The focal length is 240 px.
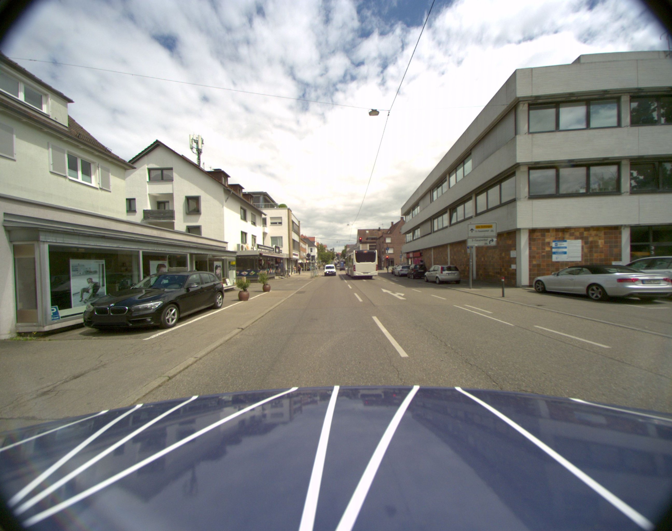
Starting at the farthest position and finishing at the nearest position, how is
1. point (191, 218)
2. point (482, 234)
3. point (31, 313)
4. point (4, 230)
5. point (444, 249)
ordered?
point (444, 249) → point (191, 218) → point (482, 234) → point (31, 313) → point (4, 230)

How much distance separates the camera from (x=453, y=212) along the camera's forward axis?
23.9 meters

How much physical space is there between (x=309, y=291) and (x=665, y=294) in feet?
49.2

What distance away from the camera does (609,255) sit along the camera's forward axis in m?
13.3

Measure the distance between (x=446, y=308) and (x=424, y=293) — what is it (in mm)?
4982

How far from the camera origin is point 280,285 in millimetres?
20273

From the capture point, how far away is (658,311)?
7435mm

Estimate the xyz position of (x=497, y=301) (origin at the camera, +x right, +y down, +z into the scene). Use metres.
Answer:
(7.03, 1.46, 10.34)

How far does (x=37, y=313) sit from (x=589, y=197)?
900 inches

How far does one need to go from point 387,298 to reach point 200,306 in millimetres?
8063

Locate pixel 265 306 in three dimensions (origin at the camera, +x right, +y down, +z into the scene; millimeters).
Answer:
(-3020, 1635, 9971)

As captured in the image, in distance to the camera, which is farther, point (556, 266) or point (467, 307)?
point (556, 266)

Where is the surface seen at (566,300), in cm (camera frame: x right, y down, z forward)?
(976, 138, 1004)

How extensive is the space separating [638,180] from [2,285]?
30.4m

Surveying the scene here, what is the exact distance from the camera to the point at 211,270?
15452 millimetres

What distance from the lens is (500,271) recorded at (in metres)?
15.7

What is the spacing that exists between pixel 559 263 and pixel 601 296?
5.79m

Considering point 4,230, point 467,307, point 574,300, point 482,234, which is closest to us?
point 4,230

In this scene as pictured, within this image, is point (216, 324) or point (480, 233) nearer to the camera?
point (216, 324)

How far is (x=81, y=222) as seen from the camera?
667 cm

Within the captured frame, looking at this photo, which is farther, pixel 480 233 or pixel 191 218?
pixel 191 218

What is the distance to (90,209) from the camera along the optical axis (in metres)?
12.6

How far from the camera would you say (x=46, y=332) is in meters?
5.26
